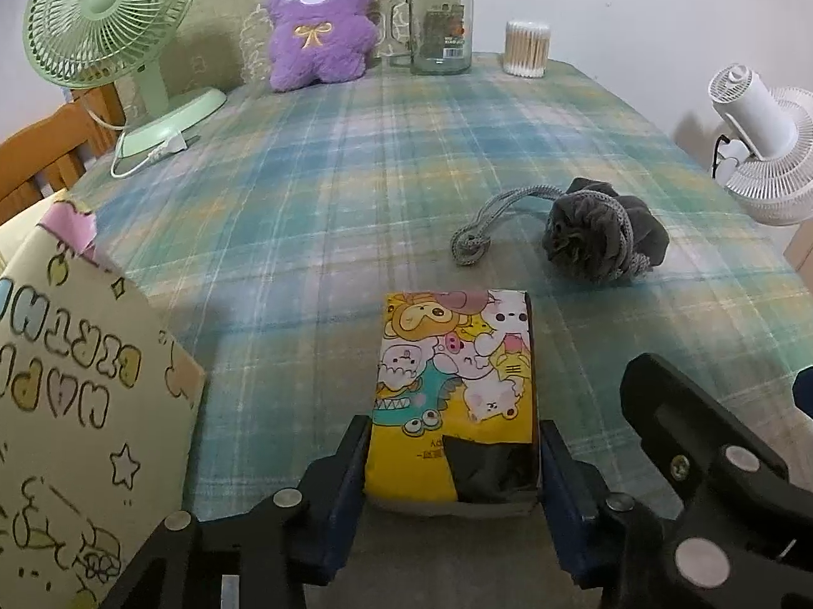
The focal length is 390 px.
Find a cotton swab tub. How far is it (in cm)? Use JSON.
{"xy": [527, 47], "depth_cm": 36.6}
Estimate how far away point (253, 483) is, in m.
0.113
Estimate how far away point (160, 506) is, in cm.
8.8
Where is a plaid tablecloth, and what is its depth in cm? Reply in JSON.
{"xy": [334, 191], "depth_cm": 22.0}
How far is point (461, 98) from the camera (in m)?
0.327
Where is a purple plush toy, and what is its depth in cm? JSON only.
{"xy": [321, 22], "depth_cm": 31.8}
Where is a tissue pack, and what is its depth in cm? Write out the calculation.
Location: (453, 384)
Endpoints: (373, 405), (535, 402)
Apparent size = √((535 - 373)² + (405 - 402)²) = 162 px
Real size ≈ 4.6 cm
Depth = focal length × real size / apparent size = 390 × 4.6 / 162 = 11.1 cm
